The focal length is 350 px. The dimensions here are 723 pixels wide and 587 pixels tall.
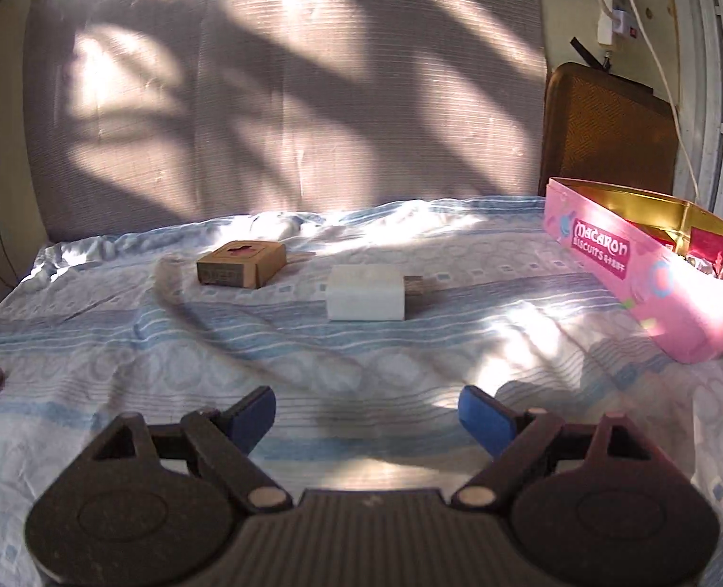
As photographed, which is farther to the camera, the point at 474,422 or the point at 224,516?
the point at 474,422

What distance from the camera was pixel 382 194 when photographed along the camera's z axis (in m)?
0.461

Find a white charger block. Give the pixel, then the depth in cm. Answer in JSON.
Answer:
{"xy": [366, 293], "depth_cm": 23.9}

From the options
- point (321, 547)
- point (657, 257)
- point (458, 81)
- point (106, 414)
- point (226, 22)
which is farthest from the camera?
point (458, 81)

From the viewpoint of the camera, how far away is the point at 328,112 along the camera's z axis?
39.8cm

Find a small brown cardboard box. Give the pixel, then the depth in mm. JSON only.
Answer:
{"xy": [242, 264], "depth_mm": 292}

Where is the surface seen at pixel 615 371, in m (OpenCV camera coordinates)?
(0.162, 0.048, 0.180)

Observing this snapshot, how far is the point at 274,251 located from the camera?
1.063 ft

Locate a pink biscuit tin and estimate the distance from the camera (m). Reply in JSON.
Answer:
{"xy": [615, 268], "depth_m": 0.265}

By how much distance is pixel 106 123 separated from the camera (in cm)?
34.2

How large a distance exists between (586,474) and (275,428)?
0.479 feet

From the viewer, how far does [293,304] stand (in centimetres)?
26.9

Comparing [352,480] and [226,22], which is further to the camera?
[226,22]

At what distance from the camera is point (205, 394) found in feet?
0.605

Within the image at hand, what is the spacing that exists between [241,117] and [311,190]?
135mm

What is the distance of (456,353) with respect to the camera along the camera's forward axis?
0.213 meters

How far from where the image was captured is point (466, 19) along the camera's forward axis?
34.7 centimetres

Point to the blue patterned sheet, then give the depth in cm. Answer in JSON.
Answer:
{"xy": [316, 353], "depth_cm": 21.2}

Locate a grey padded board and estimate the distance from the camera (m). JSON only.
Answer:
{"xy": [278, 111], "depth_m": 0.389}

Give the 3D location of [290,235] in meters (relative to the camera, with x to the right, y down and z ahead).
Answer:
(-0.087, -0.072, 0.425)

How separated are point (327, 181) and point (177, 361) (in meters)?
0.316

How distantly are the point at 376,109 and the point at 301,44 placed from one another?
5.05 inches
